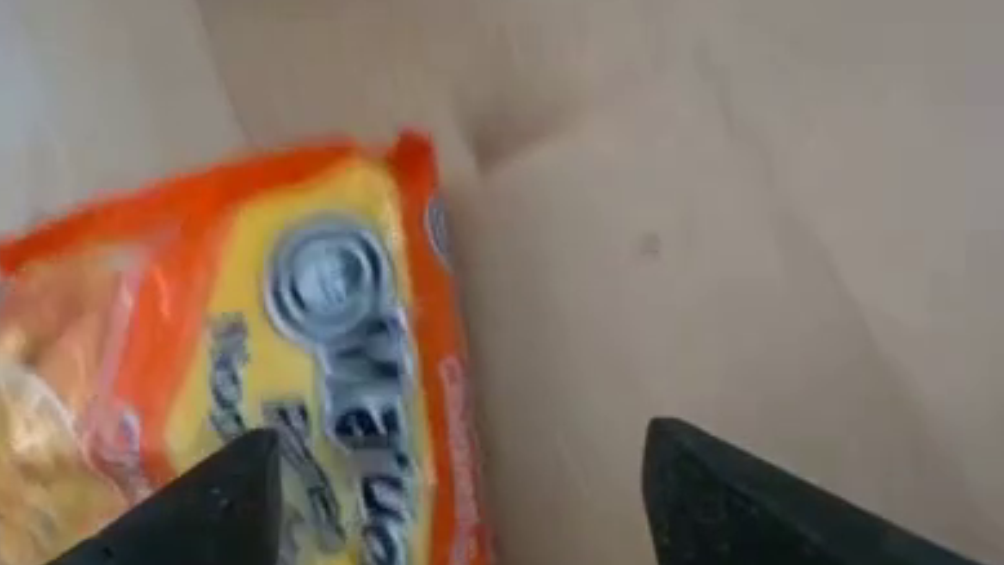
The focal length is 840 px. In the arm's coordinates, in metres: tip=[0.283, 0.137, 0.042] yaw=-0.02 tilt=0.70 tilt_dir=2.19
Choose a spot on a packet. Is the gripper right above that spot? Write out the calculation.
Packet: at (349, 439)
Where the gripper would land: (564, 469)
Offset right in the picture ≈ -0.028 m
Offset up in the picture ≈ 0.004 m
Picture right, in the arm's axes = (cos(yaw), sin(yaw)) = (cos(-0.02), sin(-0.02)) = (1.000, -0.020)
Picture up, in the arm's axes = (-sin(yaw), cos(yaw)) = (0.020, 1.000)
Move = offset right · picture right + offset up · picture up = -0.028 · (1.000, -0.020) + 0.004 · (0.020, 1.000) = (-0.028, 0.005) m
Target = tip + move = (0.283, 0.137) + (-0.028, 0.005) = (0.255, 0.142) m
Length of the move = √((-0.028)² + 0.005²) = 0.028 m
Lined up (within 0.02 m)? 0.028 ≥ 0.02, so no
